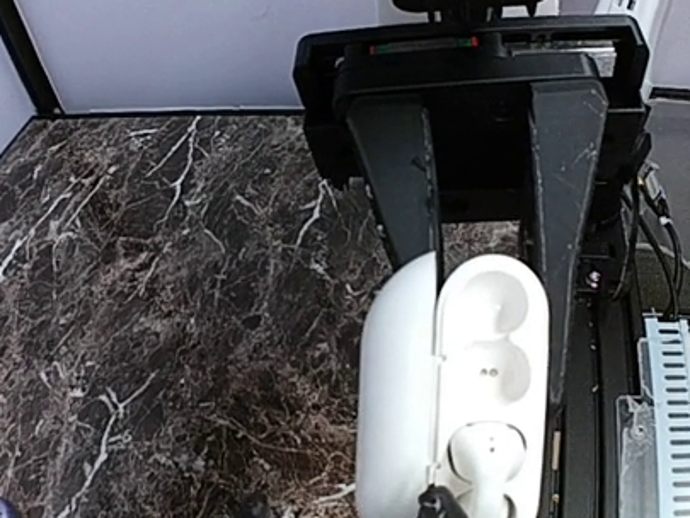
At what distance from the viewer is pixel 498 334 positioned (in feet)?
0.391

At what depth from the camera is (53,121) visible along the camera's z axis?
761 millimetres

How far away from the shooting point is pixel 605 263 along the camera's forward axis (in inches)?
18.30

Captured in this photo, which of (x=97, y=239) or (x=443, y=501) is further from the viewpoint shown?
(x=97, y=239)

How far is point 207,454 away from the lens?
0.421 m

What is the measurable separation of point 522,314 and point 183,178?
1.868 feet

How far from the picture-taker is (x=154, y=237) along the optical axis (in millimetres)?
578

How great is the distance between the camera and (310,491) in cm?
39.4

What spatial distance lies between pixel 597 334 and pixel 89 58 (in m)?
0.766

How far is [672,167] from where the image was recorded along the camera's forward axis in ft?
1.775

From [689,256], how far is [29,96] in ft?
3.016

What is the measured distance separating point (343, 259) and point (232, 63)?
36.7 cm

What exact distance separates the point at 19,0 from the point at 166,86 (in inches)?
10.66

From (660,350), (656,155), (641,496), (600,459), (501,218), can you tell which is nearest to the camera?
(501,218)

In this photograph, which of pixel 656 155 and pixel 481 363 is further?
pixel 656 155

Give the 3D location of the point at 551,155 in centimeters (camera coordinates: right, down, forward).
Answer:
(4.9, -2.4, 13.0)

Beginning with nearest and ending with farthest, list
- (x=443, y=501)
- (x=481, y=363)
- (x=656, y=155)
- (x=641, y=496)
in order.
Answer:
1. (x=443, y=501)
2. (x=481, y=363)
3. (x=641, y=496)
4. (x=656, y=155)

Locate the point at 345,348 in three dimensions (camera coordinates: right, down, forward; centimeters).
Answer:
(0.0, 7.2, 46.9)

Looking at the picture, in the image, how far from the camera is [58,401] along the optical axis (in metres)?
0.463

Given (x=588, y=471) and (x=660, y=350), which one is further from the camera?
(x=660, y=350)

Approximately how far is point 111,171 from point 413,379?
2.093 feet

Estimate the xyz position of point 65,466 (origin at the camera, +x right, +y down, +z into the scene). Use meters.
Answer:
(-0.226, 0.173, 0.422)

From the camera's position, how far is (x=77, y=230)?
1.966 ft
